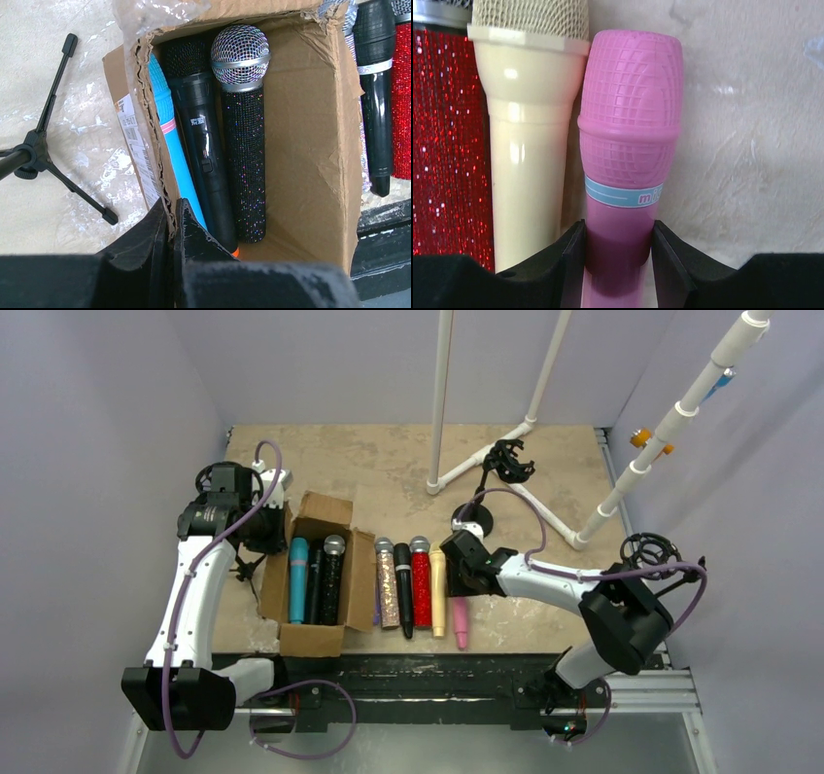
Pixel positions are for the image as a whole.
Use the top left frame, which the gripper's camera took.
What's the depth of the cardboard box seen at <311, 128> in this frame? Use a full sentence.
Answer:
Looking through the camera, the cardboard box seen at <311, 128> is about 237 millimeters away.
How far off is the spot at <36, 19> from whoever took this picture? Use a full sentence.
Answer:
Measured from the camera, the spot at <36, 19> is 265 millimeters away.
How much greater is the camera distance to the spot at <266, 83> than to the spot at <156, 17>? Use a full sentence.
Answer:
Behind the spot at <156, 17>, at a greater camera distance, sits the spot at <266, 83>, by 122 millimeters.
Please give distance of the spot at <36, 19> from the small black tripod seen at <32, 157>. Use a full sentence.
Answer:
The spot at <36, 19> and the small black tripod seen at <32, 157> sit about 139 millimeters from each other.
closer one? the spot at <62, 224> / the small black tripod seen at <32, 157>
Use a full sentence.
Answer:
Of the two, the spot at <62, 224> and the small black tripod seen at <32, 157>, the one nearest the camera is the small black tripod seen at <32, 157>.
Say how far the spot at <156, 17> is from the cardboard box seen at <311, 128>. Use a full sentence.
Answer:
The distance from the spot at <156, 17> to the cardboard box seen at <311, 128> is 158 millimeters.
